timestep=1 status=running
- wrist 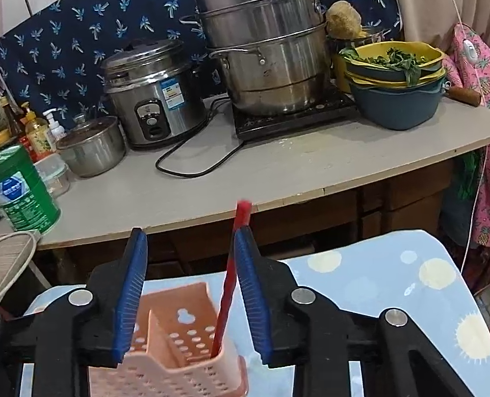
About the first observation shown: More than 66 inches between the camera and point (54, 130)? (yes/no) No
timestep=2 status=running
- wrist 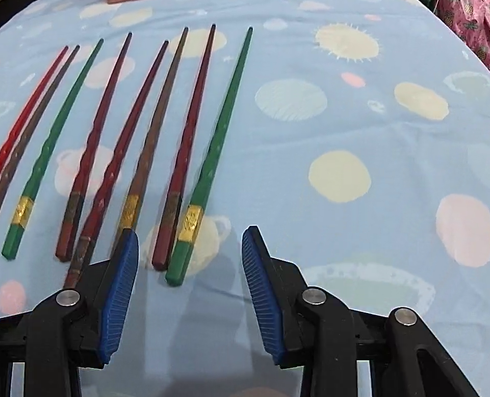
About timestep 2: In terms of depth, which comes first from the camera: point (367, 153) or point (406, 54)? Point (367, 153)
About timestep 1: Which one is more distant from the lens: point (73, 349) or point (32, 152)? Point (32, 152)
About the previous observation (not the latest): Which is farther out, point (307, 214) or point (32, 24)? Point (32, 24)
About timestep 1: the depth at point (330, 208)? 26.9 inches
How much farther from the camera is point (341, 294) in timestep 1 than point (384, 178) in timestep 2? 8.3 inches
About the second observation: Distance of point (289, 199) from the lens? 6.4 inches
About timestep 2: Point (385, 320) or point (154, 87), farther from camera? Point (154, 87)
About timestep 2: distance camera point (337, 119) 7.7 inches
